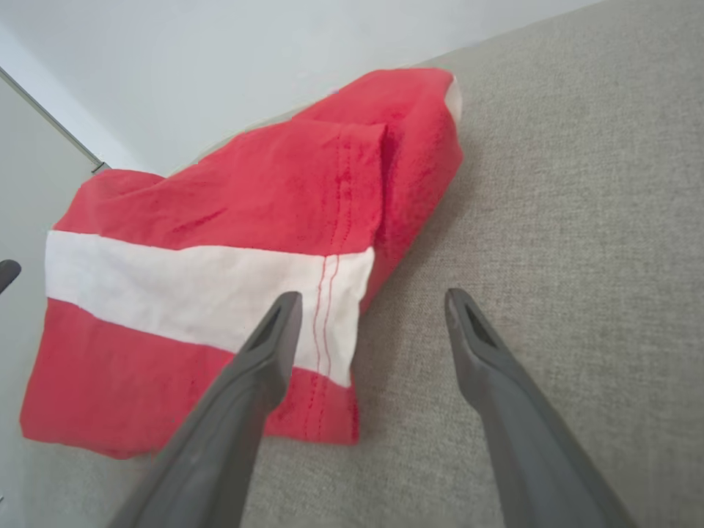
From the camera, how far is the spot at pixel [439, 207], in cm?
16 cm

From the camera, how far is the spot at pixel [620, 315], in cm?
9 cm

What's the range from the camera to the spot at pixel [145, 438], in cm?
15 cm

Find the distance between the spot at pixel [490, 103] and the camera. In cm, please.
19 cm

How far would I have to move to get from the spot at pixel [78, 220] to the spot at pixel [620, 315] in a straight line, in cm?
24 cm

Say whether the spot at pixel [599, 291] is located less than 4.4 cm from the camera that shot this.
No

